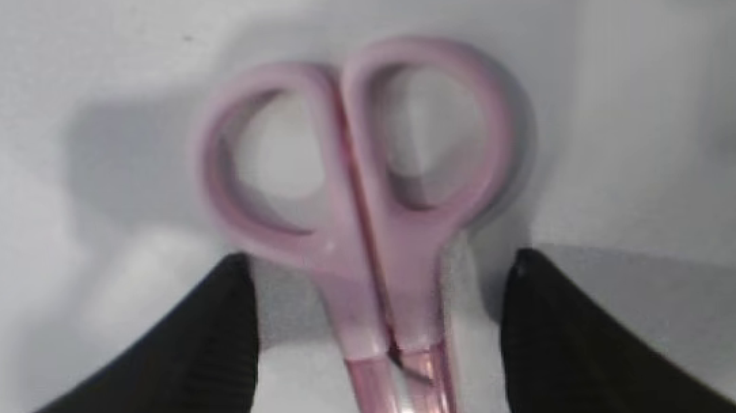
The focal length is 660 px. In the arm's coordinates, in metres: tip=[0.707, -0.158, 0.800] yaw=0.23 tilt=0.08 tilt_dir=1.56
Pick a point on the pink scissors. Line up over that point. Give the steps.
Pink scissors: at (361, 170)
Going straight down, the gripper lands at: (376, 270)
Gap right in the picture: about -0.002 m
Gap up in the picture: about 0.021 m
Picture right, in the arm's axes = (cos(yaw), sin(yaw)) = (cos(0.23), sin(0.23)) = (0.974, 0.228)
Picture up, in the arm's axes = (-sin(yaw), cos(yaw)) = (-0.228, 0.974)
Move = gap right * picture right + gap up * picture up = -0.002 * (0.974, 0.228) + 0.021 * (-0.228, 0.974) = (-0.007, 0.020) m
New position = tip + move = (0.707, -0.158) + (-0.007, 0.020) = (0.700, -0.138) m
Distance to move = sqrt((-0.007)^2 + 0.020^2) = 0.021 m
Lined up before the move (within 0.02 m)? 0.021 >= 0.02, so no
